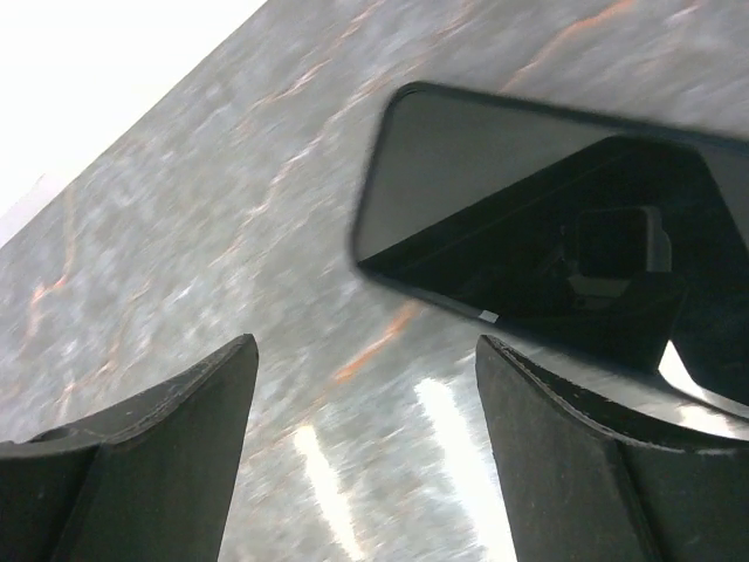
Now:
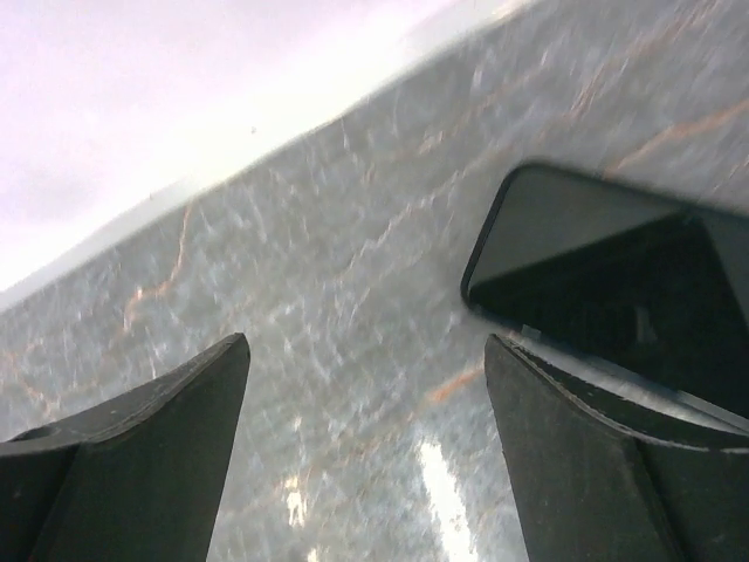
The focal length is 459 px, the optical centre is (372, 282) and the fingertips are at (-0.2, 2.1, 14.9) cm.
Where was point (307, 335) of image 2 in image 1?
[205, 320]
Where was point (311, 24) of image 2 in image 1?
out of view
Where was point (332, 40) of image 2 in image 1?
out of view
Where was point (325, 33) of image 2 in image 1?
out of view
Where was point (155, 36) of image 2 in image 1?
out of view
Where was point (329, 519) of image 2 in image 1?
[255, 511]
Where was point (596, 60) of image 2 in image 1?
out of view
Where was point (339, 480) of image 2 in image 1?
[260, 472]
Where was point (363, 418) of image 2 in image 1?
[274, 405]
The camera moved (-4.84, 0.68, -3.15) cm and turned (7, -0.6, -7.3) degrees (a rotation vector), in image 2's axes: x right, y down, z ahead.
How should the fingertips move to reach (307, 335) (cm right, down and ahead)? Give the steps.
In image 1: (205, 320)
Lens distortion: small
Corrected for the turn = (205, 320) rotated by (-7, 0.6, 7.3) degrees = (201, 355)
Shift in x = 201 - 307 = -106 px
Pixels from centre = 201 - 372 = -171 px
Depth = (focal length * move right - pixels from centre * move ahead) / shift = (459 * (-4.84) - (-171) * (-3.15)) / (-106) = (-2221.56 - 538.65) / (-106) = -2760.21 / (-106) = 26.0 cm
Right of the camera = (x - centre x) * depth / focal length = (307 - 372) * 26.0 / 459 = -3.7 cm
Down from the camera = (y - centre y) * depth / focal length = (335 - 282) * 26.0 / 459 = 3.0 cm
Offset = (right, down, depth) - fingertips = (-3.7, 3.0, 26.0) - (-0.2, 2.1, 14.9) = (-3.5, 0.9, 11.1) cm
If I closed now, would that point be between the fingertips? no
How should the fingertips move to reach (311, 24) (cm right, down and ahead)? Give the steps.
In image 1: out of view, so can't triangulate
Depth by eye ≈ 23.9 cm
Right of the camera ≈ -3.2 cm
Down from the camera ≈ -13.6 cm
Offset = (right, down, depth) - fingertips = (-3.2, -13.6, 23.9) - (-0.2, 2.1, 14.9) = (-3.0, -15.7, 9.0) cm
If I closed now, would that point be between the fingertips? no
